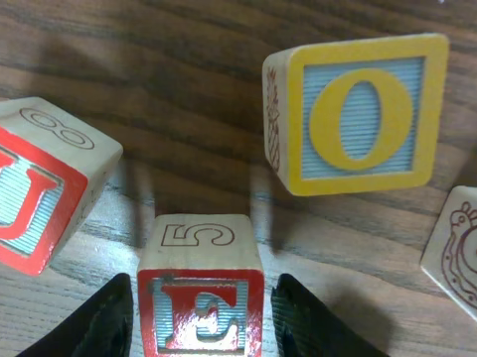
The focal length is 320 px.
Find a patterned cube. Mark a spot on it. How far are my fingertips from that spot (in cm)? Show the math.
Where the fingertips would meet: pixel (197, 292), depth ≈ 9.5 cm
Patterned cube: pixel (201, 274), depth ≈ 7.5 cm
Forward = object depth - fingertip depth = 7.5 - 9.5 = -2.0 cm
Right of the fingertips ≈ 0.1 cm
Down from the fingertips ≈ -1.2 cm
Total distance = sqrt(forward^2 + right^2 + down^2) = sqrt((-2.0)^2 + 0.1^2 + (-1.2)^2) = 2.3 cm
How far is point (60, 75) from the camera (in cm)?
9.1
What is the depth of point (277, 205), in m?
0.101
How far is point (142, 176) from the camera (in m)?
0.099
